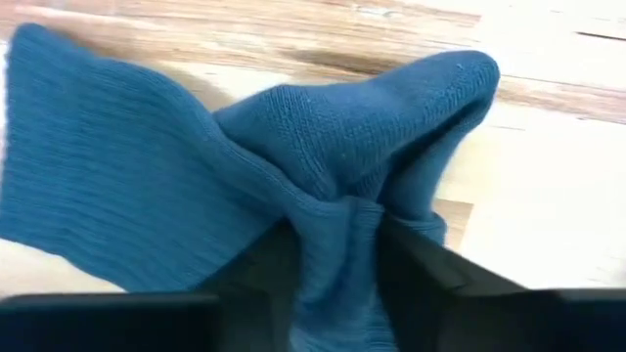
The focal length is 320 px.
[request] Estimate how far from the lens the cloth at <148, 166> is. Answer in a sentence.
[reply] Along the camera's viewing axis, the cloth at <148, 166> is 10.8 cm out.
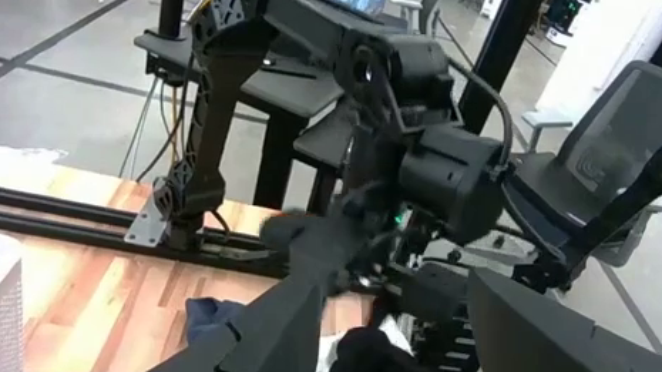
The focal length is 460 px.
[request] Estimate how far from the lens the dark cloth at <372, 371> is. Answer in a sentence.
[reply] Along the camera's viewing axis, the dark cloth at <372, 371> is 45.8 cm out.
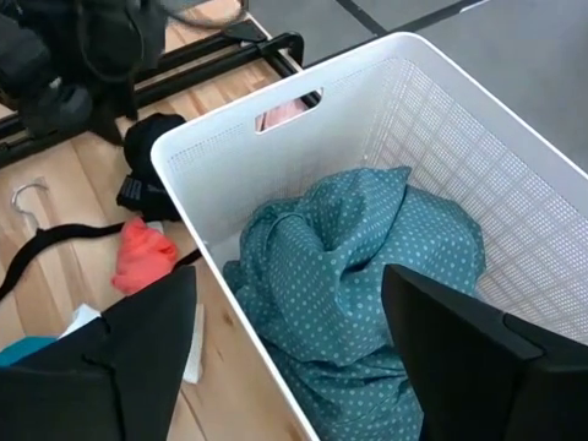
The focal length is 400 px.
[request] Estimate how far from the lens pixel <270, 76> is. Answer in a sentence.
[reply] Along the camera's viewing axis, pixel <270, 76> is 66.5 cm out.
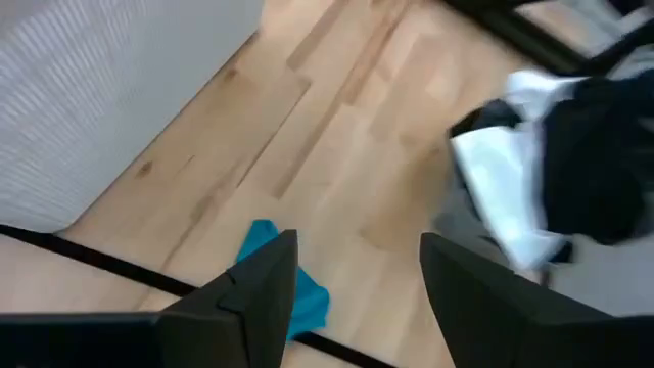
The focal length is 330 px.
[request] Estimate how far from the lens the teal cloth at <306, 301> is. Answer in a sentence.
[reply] Along the camera's viewing axis, the teal cloth at <306, 301> is 31.8 cm out.
